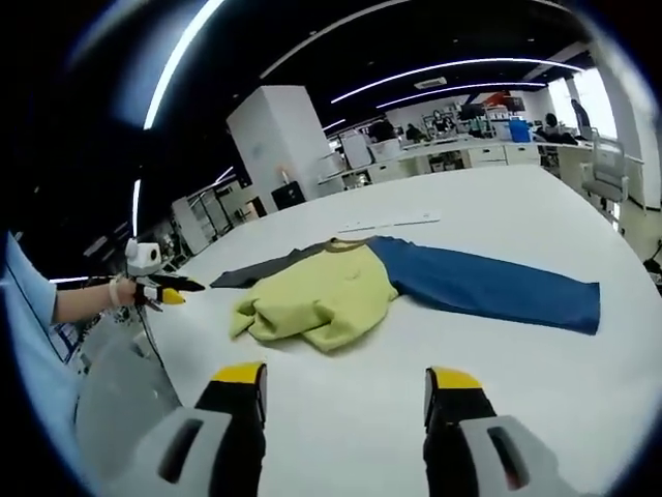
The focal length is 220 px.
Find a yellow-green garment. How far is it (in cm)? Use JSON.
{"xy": [343, 285], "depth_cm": 36.5}
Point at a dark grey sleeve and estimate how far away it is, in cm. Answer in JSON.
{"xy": [242, 279], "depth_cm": 58.6}
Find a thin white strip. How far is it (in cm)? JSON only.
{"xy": [442, 90], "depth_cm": 415.5}
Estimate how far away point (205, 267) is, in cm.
96.8
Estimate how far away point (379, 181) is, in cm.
232.2
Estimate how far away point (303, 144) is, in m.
2.751
